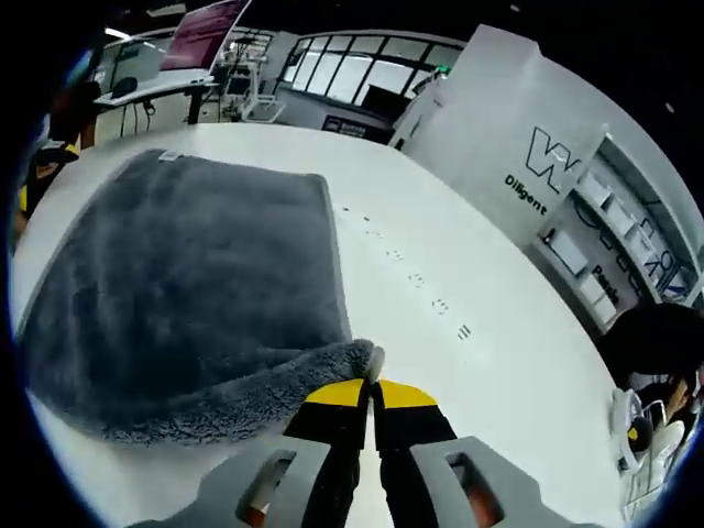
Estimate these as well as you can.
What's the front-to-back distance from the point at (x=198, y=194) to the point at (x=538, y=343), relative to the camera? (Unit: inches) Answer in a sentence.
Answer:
Compared with the point at (x=198, y=194), the point at (x=538, y=343) is farther from the lens by 4.2 in.
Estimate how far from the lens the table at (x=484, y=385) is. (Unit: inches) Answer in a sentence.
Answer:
The camera is separated from the table at (x=484, y=385) by 8.0 in.
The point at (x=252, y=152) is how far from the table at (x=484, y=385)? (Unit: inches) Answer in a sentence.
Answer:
The direct distance between the table at (x=484, y=385) and the point at (x=252, y=152) works out to 20.4 in.
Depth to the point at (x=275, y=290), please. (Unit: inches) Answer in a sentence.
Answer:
The image puts the point at (x=275, y=290) at a depth of 6.7 in.
